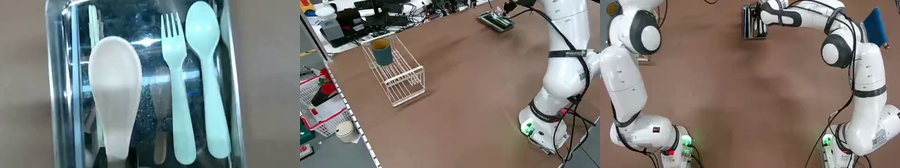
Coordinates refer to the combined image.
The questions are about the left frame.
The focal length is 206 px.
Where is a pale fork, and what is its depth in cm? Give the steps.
Location: (178, 99)
Edge pixels: (171, 13), (184, 164)
Span in the image = sqrt((184 - 171)^2 + (164 - 13)^2) = 152 px
True span ≈ 16.3 cm
Depth = focal length * true span / span in the image = 206 * 16.3 / 152 = 22.1 cm
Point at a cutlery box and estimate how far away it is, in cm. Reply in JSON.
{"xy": [56, 88], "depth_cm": 25.0}
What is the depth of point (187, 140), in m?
0.212
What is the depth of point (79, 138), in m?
0.253
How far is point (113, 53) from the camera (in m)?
0.146
